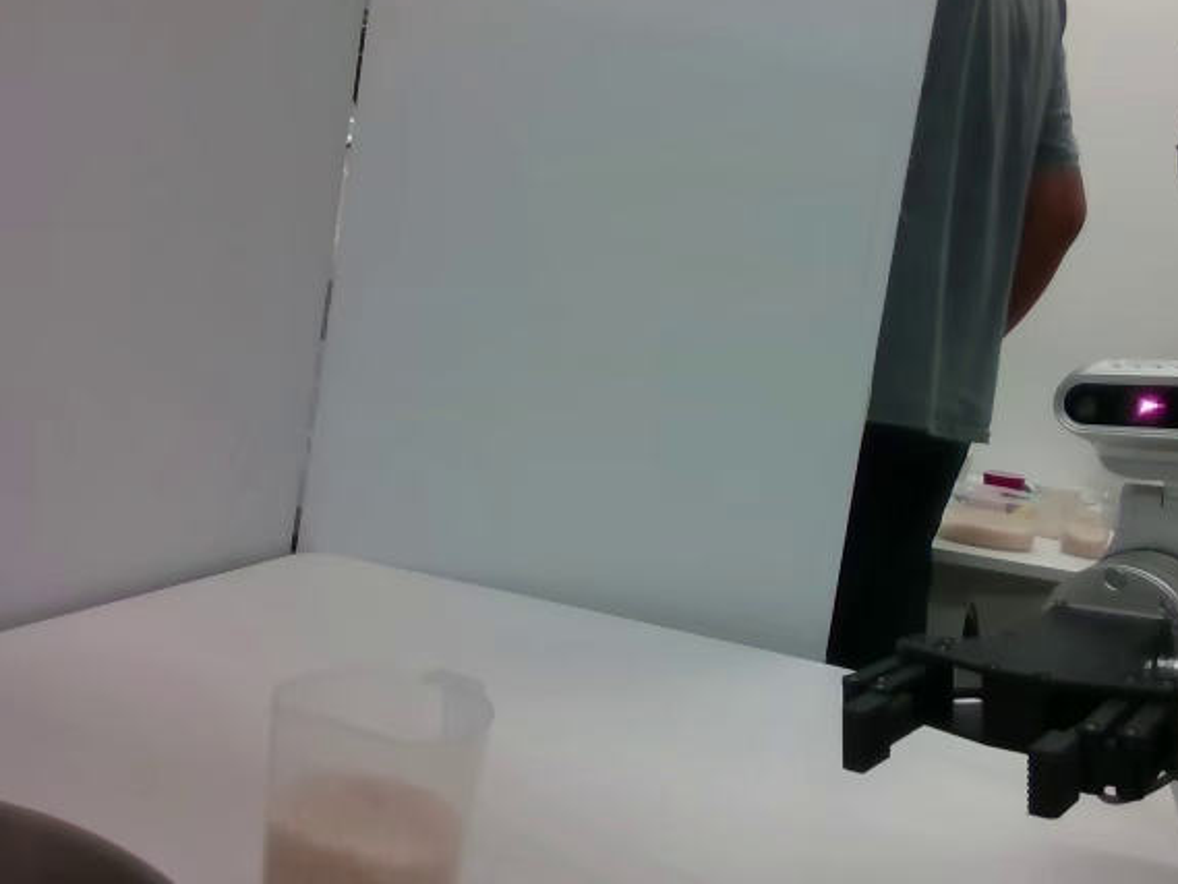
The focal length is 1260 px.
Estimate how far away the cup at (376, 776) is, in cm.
36.2
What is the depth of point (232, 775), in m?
0.523
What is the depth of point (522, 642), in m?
0.777
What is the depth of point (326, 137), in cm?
88.2
